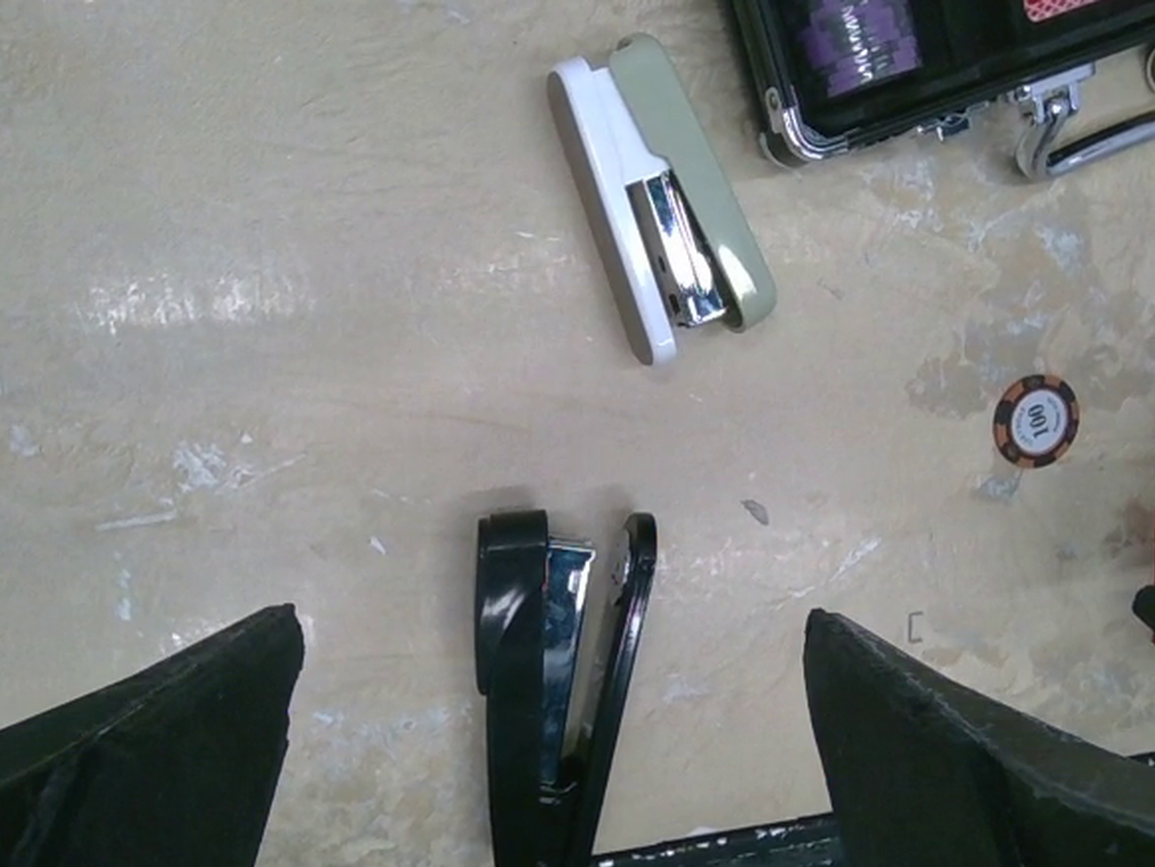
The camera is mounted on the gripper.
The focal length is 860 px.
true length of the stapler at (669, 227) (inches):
3.5
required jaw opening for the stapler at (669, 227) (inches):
1.8
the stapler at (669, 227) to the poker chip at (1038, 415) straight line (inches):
7.3
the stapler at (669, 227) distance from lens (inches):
11.3
